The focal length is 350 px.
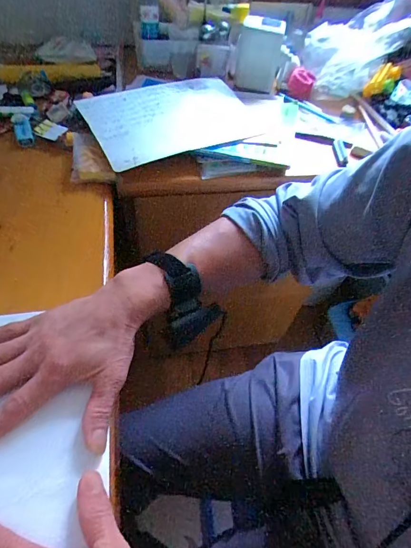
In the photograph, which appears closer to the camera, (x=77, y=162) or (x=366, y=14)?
(x=77, y=162)

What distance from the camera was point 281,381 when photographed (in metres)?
0.530

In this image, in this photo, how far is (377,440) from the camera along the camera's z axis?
0.348 meters

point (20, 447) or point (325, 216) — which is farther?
point (325, 216)

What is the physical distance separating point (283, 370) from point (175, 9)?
0.698m

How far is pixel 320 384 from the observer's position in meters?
0.502

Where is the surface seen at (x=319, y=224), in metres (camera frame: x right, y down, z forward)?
(0.121, -0.053, 0.372)

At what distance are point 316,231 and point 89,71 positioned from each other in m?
0.560

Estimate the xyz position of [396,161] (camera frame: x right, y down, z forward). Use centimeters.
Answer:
(16.2, -9.5, 29.8)

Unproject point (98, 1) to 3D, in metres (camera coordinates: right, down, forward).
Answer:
(-0.206, -0.526, 0.678)

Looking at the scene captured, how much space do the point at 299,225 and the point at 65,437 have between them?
0.313 metres

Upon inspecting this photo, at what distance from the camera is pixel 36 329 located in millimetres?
345

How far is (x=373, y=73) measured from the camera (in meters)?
0.675

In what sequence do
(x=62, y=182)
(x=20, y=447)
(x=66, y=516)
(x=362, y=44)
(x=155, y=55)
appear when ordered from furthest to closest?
(x=155, y=55) → (x=362, y=44) → (x=62, y=182) → (x=20, y=447) → (x=66, y=516)

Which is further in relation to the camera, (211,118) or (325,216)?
(211,118)

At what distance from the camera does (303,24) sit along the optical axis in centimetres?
75.3

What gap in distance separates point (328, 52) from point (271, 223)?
487 mm

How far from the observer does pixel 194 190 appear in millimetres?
558

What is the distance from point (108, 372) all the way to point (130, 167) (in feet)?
1.012

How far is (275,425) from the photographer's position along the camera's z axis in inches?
19.70

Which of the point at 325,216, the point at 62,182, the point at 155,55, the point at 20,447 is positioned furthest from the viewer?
the point at 155,55

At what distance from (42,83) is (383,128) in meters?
0.630

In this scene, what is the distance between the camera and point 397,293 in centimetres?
31.2
